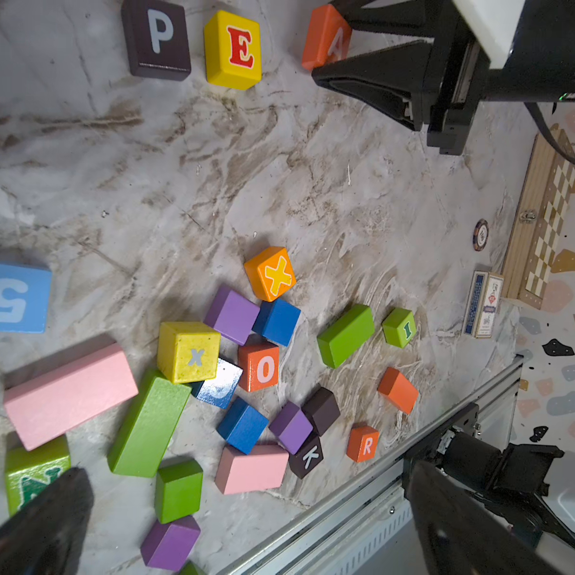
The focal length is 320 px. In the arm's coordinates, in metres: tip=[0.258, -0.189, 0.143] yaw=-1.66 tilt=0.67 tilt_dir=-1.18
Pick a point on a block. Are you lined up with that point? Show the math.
Block: at (10, 298)
Going straight down, the gripper lands at: (127, 349)
Gap right in the image ≈ -0.055 m
Gap up in the image ≈ 0.039 m
Image right, in the arm's axes = (cos(yaw), sin(yaw)) = (cos(-1.66), sin(-1.66)) = (-0.089, -0.996)
Image up, in the arm's axes = (-sin(yaw), cos(yaw)) = (0.996, -0.089)
Move = gap right × image right + gap up × image up = -0.055 × (-0.089, -0.996) + 0.039 × (0.996, -0.089) = (0.044, 0.051) m
New position = tip + move = (0.258, -0.189) + (0.044, 0.051) = (0.302, -0.138) m
Distance to move = √(0.044² + 0.051²) = 0.067 m
Lined up (within 0.02 m)? 0.067 ≥ 0.02, so no
